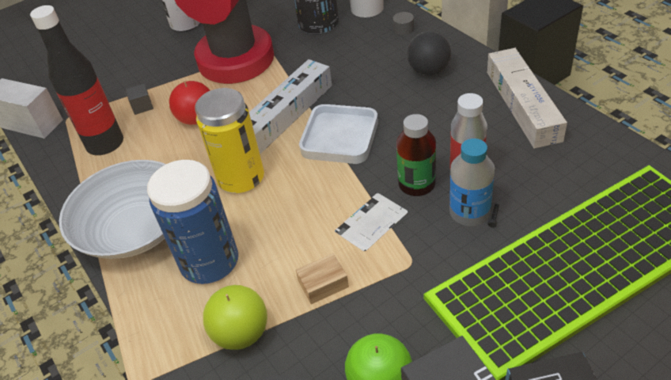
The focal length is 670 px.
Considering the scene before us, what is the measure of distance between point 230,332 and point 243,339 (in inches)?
0.67

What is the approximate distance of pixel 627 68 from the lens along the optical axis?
241.0 centimetres

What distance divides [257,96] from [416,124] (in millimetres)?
342

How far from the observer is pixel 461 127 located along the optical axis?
83.1 cm

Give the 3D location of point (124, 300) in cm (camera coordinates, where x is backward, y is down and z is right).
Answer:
(-82.5, 13.6, -26.0)

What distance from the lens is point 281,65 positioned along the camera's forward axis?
3.709ft

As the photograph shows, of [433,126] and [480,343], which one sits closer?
[480,343]

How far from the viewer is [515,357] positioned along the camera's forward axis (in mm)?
705

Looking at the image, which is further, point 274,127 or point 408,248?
point 274,127

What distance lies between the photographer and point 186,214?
2.405 feet

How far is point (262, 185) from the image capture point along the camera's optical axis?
0.937m

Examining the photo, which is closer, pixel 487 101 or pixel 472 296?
pixel 472 296

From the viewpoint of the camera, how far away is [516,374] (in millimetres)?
625

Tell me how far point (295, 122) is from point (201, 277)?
315 millimetres

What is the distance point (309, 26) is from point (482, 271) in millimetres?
585

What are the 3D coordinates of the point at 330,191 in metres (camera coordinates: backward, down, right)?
(-0.916, 0.002, -0.007)

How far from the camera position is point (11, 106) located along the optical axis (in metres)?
1.030
